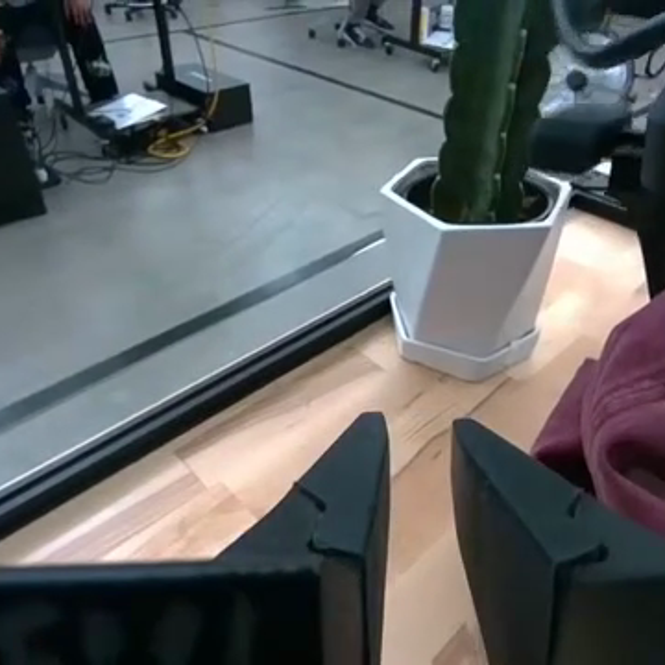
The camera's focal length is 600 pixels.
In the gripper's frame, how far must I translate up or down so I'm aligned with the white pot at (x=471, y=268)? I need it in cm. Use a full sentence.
The TCP, moving up or down in the end effector's frame to center on the white pot at (x=471, y=268), needs to go 4.5 centimetres down.
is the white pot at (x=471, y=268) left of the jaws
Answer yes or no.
no
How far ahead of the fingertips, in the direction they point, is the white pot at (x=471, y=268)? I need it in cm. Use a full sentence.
The approach-axis offset between the TCP and the white pot at (x=471, y=268) is 32.6 centimetres.
